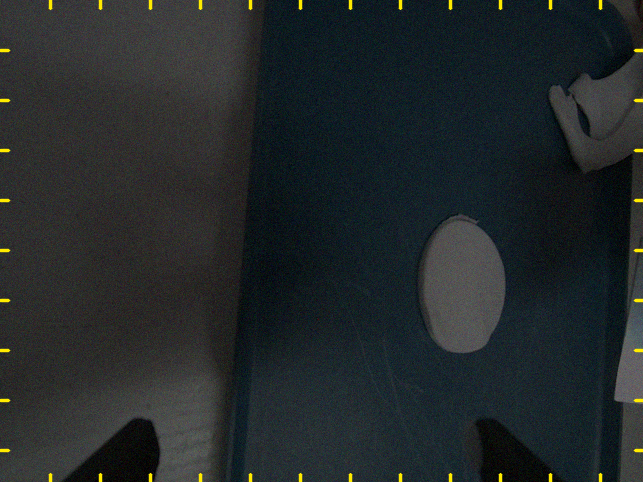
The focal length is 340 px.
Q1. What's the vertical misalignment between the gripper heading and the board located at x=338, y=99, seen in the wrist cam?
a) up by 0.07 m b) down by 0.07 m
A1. a) up by 0.07 m

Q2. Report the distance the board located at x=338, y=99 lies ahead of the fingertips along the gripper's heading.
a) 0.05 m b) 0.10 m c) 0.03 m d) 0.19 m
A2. b) 0.10 m

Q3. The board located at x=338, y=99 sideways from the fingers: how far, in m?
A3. Right by 0.01 m

